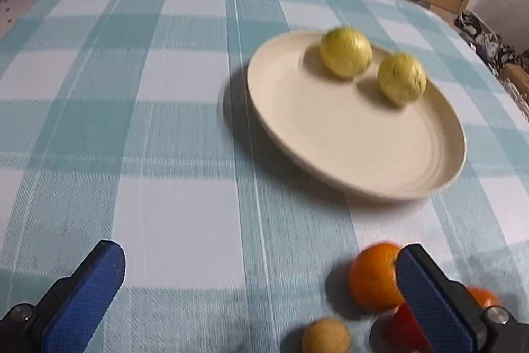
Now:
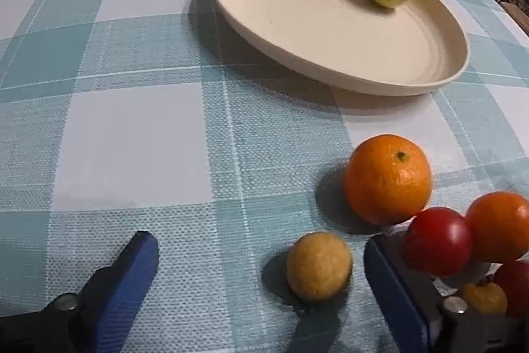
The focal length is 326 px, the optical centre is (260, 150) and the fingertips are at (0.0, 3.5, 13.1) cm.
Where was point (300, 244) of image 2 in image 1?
[312, 327]
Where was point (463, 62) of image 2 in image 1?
[459, 164]
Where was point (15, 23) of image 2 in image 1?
[55, 83]
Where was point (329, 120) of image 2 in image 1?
[340, 220]
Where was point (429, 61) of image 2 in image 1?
[430, 160]
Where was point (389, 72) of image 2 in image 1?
[394, 174]
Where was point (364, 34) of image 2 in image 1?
[375, 137]
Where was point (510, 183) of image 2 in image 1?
[488, 271]
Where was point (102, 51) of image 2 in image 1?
[145, 136]
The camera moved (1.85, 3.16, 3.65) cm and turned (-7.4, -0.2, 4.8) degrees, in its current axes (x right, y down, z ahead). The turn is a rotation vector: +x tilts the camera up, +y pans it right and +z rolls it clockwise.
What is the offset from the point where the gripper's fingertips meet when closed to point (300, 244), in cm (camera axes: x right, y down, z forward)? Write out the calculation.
Match in image 1: (312, 327)
Lens distortion: too large to triangulate
Depth by eye: about 11.7 cm
Right of the camera = (x - centre x) * depth / focal length = (300 - 260) * 11.7 / 326 = 1.4 cm
Down from the camera = (y - centre y) * depth / focal length = (244 - 150) * 11.7 / 326 = 3.4 cm
Offset = (right, down, depth) - fingertips = (1.4, 3.4, 11.7) - (0.0, 3.5, 13.1) = (1.4, -0.1, -1.4) cm
Between the fingers? yes
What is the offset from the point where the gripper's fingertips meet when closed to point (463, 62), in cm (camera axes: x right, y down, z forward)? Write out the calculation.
Match in image 1: (459, 164)
Lens distortion: too large to triangulate
Depth by eye: about 18.8 cm
Right of the camera: about 14.0 cm
Down from the camera: about -6.1 cm
Offset = (right, down, depth) - fingertips = (14.0, -6.1, 18.8) - (0.0, 3.5, 13.1) = (14.0, -9.6, 5.7) cm
Between the fingers? no
